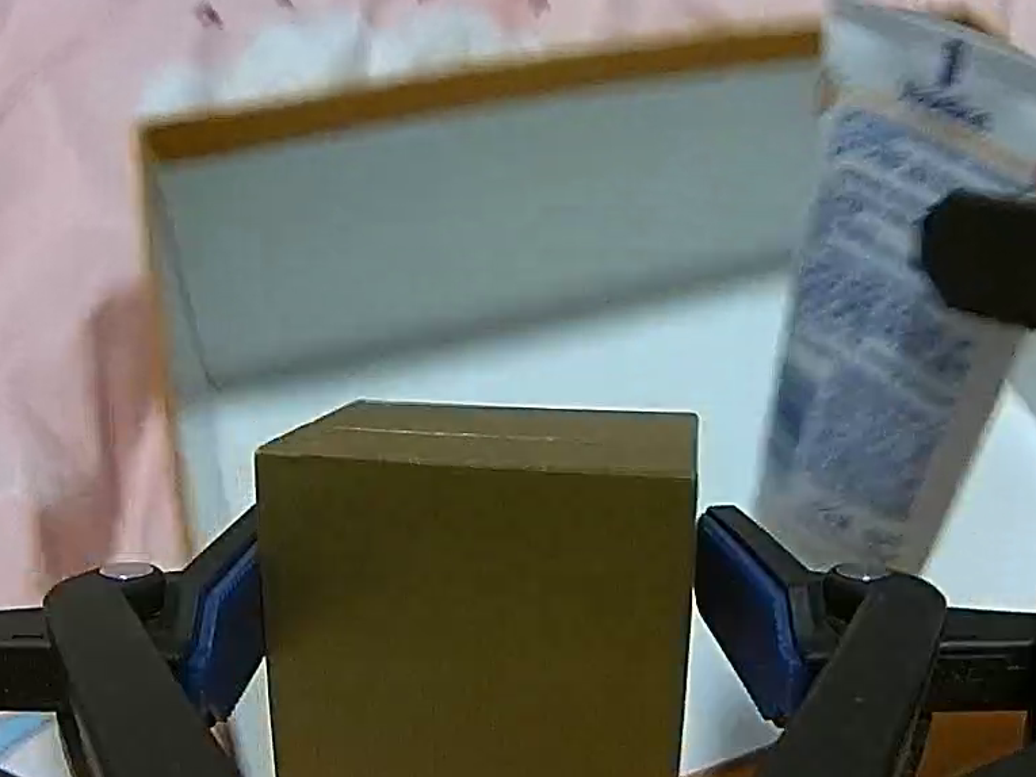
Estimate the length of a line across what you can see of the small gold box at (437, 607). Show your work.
Real size ≈ 5.2 cm
Edge pixels: (264, 607), (691, 607)
Size in the image = 691 − 264 = 427 px
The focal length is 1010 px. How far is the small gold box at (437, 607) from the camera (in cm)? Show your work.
Depth = focal length × real size / size in the image = 1010 × 5.2 / 427 = 12.3 cm
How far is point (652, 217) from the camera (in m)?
0.349
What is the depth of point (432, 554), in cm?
11.6
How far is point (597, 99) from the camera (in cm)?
31.3
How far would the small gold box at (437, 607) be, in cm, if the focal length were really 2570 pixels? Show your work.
Depth = focal length × real size / size in the image = 2570 × 5.2 / 427 = 31.3 cm
